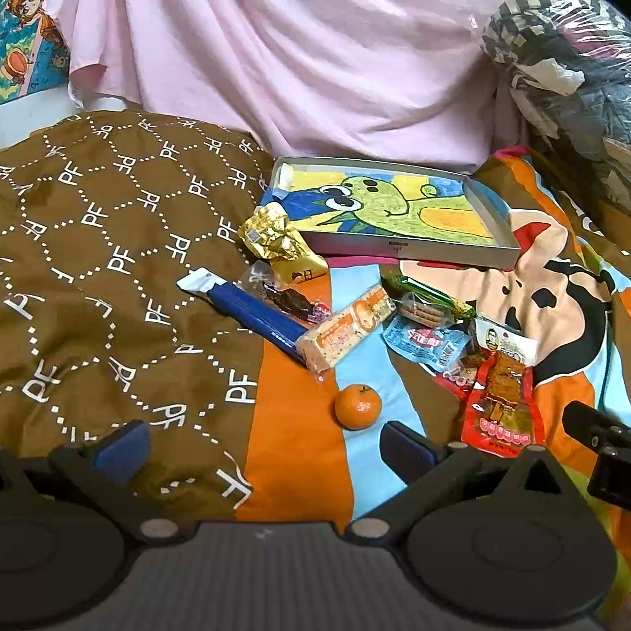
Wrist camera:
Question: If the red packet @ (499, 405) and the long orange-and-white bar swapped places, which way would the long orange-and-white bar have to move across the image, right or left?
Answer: Right.

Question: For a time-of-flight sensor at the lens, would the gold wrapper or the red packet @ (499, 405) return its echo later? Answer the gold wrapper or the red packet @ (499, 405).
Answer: The gold wrapper.

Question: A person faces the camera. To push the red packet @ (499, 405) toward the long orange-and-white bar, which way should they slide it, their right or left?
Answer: Right.

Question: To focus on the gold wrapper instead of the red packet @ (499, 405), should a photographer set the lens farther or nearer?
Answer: Farther.

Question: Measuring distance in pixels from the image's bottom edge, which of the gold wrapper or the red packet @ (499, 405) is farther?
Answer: The gold wrapper.

